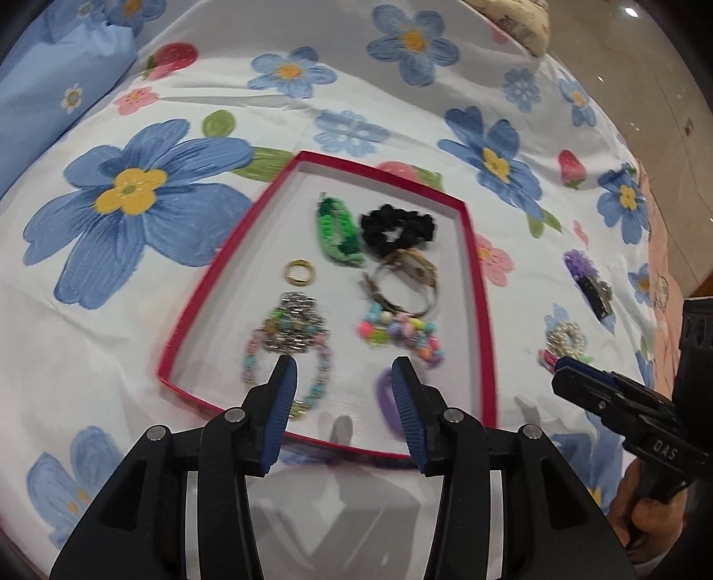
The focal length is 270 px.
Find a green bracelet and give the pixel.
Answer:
(340, 231)

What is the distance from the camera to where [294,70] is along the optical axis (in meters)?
0.340

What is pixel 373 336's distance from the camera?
198 millimetres

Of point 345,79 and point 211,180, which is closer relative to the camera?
point 211,180

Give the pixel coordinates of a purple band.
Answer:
(387,397)

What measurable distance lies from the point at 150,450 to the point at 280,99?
439mm

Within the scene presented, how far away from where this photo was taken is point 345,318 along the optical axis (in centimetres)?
20.7

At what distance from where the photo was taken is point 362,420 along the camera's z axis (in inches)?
6.40

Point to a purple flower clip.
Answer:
[584, 272]

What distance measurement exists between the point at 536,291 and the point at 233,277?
13.52 inches

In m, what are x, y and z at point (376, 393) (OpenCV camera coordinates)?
(0.022, 0.067, 0.176)

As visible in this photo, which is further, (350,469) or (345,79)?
(345,79)

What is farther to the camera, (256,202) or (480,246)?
(480,246)

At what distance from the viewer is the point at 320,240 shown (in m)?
0.246

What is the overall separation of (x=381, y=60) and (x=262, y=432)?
530 millimetres

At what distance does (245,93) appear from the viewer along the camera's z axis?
1.053 ft

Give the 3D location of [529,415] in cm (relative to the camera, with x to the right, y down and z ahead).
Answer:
(16.5, 10.7, 18.5)

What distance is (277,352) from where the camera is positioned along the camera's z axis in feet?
0.579

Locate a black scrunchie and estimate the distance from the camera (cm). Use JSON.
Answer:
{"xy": [396, 225], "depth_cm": 26.1}

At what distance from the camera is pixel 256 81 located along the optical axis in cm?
32.8

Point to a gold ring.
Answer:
(299, 271)

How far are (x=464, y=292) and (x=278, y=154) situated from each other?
26.2 cm

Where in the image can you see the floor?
(646,89)
